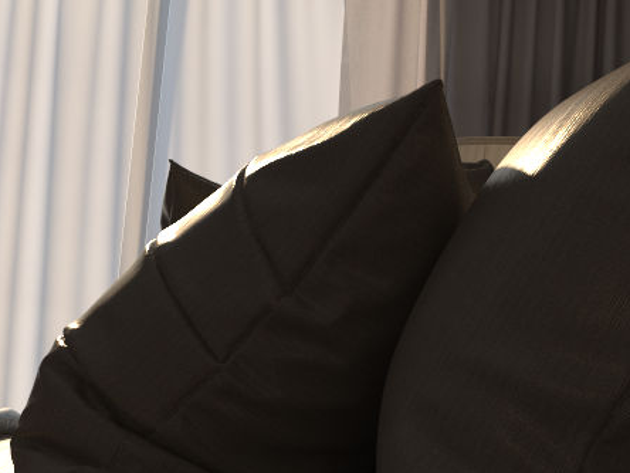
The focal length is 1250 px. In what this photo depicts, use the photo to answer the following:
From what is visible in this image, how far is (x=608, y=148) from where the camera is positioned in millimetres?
954

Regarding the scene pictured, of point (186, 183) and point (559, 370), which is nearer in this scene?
point (559, 370)

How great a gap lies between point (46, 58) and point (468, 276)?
3170mm

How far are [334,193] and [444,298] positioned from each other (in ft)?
0.55

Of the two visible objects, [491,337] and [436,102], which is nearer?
[491,337]

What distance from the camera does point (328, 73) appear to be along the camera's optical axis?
13.2 feet

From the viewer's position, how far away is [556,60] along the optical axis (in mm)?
3982

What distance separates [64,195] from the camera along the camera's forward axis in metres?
3.84

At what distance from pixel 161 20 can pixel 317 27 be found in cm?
49

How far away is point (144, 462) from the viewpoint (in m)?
1.18

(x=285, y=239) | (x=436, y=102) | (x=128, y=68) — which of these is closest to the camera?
(x=436, y=102)

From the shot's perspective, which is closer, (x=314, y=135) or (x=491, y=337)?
(x=491, y=337)

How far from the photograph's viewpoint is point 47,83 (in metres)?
3.97

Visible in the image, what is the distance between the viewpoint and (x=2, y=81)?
12.8 ft

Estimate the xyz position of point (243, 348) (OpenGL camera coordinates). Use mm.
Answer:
(-63, -101, -1171)

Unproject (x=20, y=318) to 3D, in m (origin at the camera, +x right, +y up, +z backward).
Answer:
(-0.86, -0.24, -3.91)

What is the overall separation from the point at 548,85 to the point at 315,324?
3.08 m

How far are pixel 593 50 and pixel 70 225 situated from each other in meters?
1.74

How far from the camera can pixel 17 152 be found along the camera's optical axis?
3.85 metres

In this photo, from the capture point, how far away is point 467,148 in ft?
8.93

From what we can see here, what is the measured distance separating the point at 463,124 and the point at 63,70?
124cm

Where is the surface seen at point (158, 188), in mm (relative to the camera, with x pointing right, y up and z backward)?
(-478, 153, -3964)

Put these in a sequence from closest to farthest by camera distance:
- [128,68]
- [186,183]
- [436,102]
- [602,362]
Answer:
1. [602,362]
2. [436,102]
3. [186,183]
4. [128,68]
